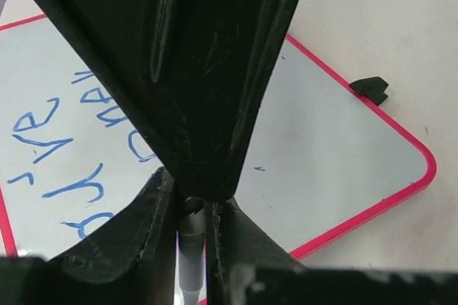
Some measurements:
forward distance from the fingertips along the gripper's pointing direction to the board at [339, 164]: 9.2 centimetres.
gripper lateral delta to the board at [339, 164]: Right by 9.5 centimetres.
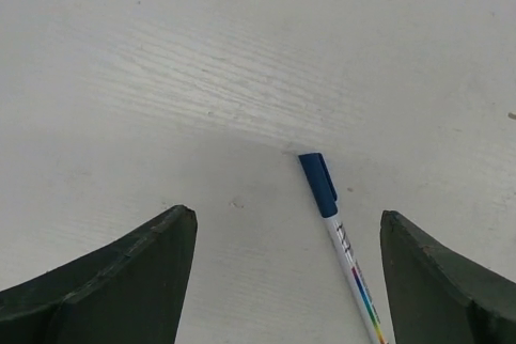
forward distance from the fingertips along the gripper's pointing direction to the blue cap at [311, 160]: 10.1 centimetres.
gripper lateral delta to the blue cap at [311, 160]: Right by 1.0 centimetres.
